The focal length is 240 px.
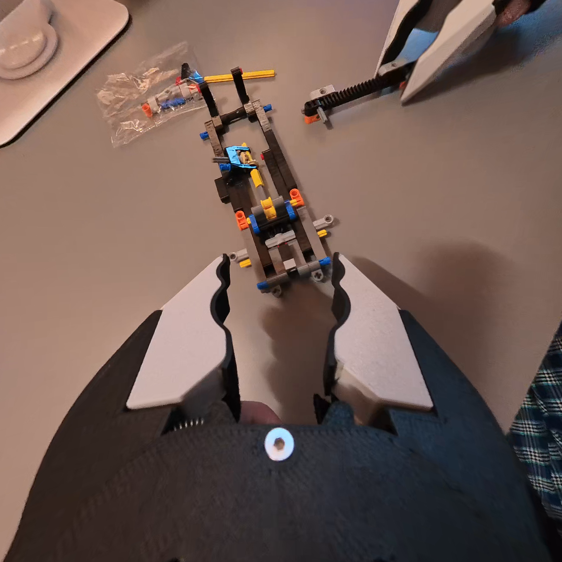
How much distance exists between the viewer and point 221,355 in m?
0.073

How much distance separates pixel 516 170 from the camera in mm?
185

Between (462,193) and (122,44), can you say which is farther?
(122,44)

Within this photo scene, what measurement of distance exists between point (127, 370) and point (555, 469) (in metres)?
0.283

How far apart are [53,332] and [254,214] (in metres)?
0.196

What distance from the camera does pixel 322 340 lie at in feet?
0.568

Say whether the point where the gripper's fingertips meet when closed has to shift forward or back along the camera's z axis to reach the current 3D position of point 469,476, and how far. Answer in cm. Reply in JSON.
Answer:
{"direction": "back", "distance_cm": 10.4}

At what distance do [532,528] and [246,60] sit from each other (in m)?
0.347

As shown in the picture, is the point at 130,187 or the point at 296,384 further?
the point at 130,187

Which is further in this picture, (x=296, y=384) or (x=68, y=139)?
(x=68, y=139)

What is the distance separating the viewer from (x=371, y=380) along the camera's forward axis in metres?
0.066

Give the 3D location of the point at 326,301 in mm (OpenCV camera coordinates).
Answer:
(35, 16, 179)

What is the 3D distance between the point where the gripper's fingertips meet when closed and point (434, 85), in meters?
0.218

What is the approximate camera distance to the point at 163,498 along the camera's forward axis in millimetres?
42

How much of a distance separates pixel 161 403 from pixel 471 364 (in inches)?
7.40

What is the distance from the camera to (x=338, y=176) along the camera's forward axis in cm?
20.1

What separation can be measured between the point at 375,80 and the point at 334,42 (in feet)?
0.246

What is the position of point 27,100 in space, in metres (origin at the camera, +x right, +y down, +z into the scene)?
(-0.279, -0.199, 0.259)

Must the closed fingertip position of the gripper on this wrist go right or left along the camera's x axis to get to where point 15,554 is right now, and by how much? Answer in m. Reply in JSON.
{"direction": "left", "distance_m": 0.044}

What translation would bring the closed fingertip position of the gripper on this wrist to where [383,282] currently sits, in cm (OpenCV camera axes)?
(7.7, 1.7, 2.6)

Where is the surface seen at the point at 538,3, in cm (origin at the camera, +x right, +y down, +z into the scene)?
(19.5, -21.0, 17.8)

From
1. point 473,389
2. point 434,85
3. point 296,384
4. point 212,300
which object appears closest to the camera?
point 473,389

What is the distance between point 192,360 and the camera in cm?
7.1

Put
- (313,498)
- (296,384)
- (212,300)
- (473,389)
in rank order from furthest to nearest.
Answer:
(296,384) > (212,300) > (473,389) > (313,498)

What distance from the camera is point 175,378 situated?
0.218 ft

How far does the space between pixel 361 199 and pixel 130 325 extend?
21.4cm

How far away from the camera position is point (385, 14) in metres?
0.235
